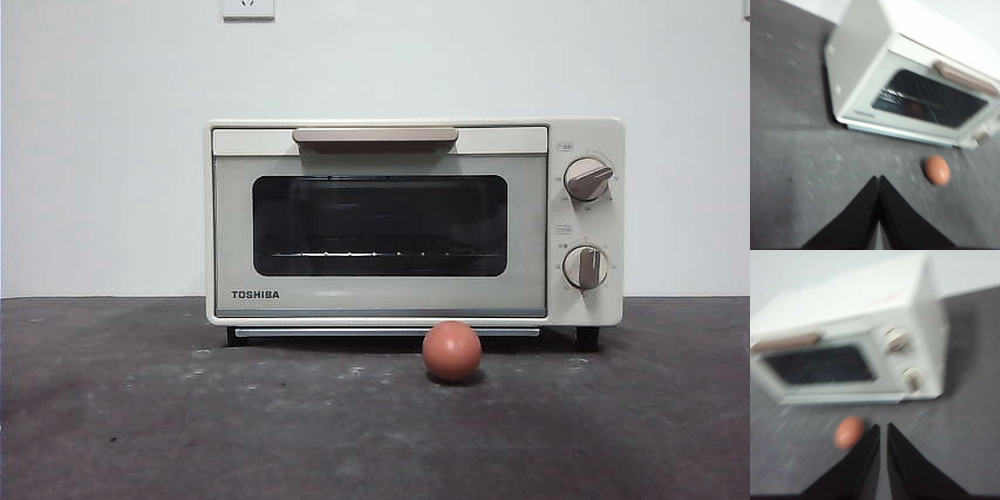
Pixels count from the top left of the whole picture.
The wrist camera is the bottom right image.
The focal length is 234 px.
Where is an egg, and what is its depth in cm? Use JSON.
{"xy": [850, 432], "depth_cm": 38.9}
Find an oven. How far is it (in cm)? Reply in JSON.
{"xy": [868, 307], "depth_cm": 31.3}
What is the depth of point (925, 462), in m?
0.082
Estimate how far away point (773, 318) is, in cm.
42.3
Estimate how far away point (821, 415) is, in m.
0.498
